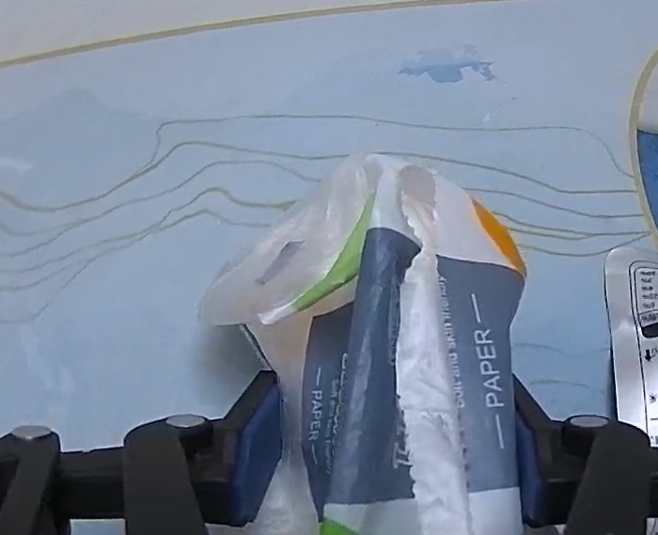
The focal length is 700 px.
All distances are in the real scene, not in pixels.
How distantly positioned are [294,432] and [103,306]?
0.338 ft

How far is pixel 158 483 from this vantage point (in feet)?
0.28

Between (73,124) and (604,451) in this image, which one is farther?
(73,124)

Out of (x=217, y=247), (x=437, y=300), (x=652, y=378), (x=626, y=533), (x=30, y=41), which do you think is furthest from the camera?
(x=30, y=41)

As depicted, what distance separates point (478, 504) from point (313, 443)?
0.03 metres

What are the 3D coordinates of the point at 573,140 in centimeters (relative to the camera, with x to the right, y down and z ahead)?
(8.9, -4.6, 24.3)

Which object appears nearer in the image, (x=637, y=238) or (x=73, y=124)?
(x=637, y=238)

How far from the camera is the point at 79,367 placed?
19.2 cm

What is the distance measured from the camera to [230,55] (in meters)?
0.26

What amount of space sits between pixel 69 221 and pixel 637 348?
18.0 centimetres

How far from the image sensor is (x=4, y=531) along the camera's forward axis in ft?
0.24

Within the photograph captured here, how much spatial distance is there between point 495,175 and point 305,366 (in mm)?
133

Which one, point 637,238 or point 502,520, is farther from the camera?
point 637,238

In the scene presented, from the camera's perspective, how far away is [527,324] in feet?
0.67

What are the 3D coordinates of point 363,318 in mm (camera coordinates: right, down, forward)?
(6, 8, 115)

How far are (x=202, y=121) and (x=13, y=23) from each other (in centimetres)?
11.0

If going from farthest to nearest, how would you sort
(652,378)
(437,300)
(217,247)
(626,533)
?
(217,247), (652,378), (437,300), (626,533)

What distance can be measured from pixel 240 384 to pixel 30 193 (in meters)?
0.10

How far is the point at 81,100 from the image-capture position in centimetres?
24.7

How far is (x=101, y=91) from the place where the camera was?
9.79 inches

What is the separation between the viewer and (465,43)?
26.8 centimetres

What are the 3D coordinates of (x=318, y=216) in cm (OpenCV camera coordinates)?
(-0.2, -1.0, 13.9)

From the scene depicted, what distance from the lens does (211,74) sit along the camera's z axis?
0.836ft
